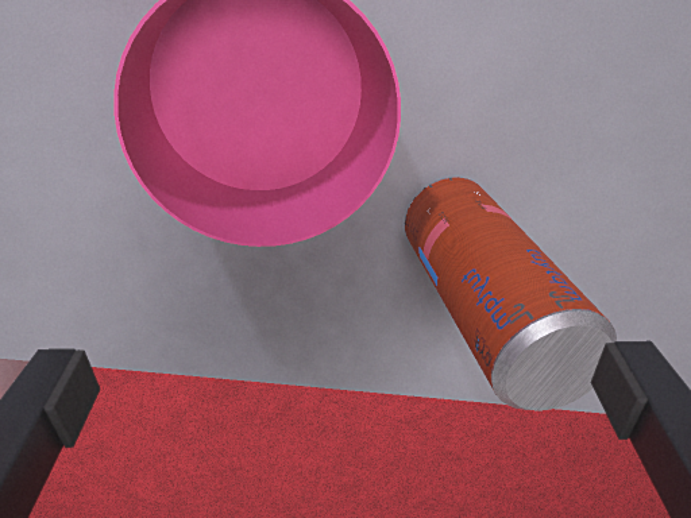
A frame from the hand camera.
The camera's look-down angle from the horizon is 56°.
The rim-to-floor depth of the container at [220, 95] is 4.7 centimetres.
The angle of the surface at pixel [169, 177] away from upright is 8°.
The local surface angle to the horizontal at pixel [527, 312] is 90°.
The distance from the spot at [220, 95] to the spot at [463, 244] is 13.8 centimetres.
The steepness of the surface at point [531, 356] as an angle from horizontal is 0°.
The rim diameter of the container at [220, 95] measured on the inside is 11.5 centimetres.
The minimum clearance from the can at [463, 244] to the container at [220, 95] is 4.5 centimetres.
